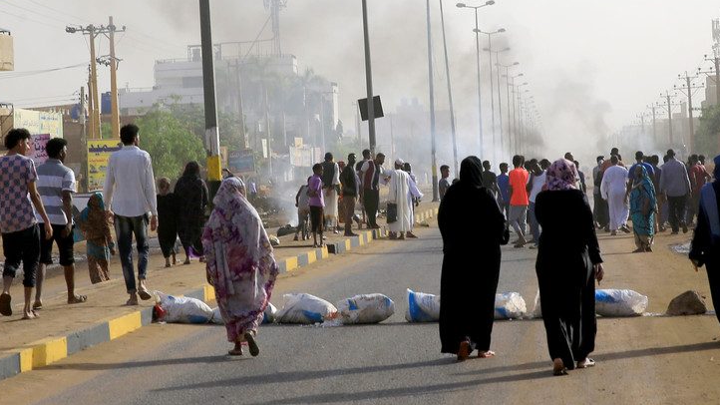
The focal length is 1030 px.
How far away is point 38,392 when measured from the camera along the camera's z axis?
6959 mm

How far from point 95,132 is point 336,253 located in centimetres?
3900

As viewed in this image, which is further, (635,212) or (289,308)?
(635,212)

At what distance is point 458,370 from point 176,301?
4.04m

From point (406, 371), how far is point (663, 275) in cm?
706

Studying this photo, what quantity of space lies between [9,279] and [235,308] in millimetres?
2790

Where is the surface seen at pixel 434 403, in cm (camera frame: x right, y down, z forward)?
(43, 116, 598)

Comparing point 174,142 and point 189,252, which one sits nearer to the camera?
point 189,252

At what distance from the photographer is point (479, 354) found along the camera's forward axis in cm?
753

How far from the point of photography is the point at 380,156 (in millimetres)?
22018

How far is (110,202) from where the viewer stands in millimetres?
10383

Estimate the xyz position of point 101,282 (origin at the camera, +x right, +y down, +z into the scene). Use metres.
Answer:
(-3.50, 1.08, 14.02)

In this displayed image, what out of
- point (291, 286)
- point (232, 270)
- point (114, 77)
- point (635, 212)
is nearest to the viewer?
point (232, 270)

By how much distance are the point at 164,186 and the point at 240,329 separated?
28.8 ft

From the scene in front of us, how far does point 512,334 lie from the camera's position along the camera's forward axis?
28.3 feet

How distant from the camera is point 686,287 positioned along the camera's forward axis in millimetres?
11819

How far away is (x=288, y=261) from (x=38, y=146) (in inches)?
1030

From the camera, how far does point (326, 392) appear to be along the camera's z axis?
640 centimetres

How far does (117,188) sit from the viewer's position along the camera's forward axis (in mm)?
10373

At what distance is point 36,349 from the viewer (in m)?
7.93

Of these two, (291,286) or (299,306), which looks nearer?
(299,306)

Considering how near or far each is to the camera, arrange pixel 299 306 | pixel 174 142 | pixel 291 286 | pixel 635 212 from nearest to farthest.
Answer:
pixel 299 306 → pixel 291 286 → pixel 635 212 → pixel 174 142

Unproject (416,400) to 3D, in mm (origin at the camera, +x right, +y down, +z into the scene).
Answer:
(331, 1162, 6076)
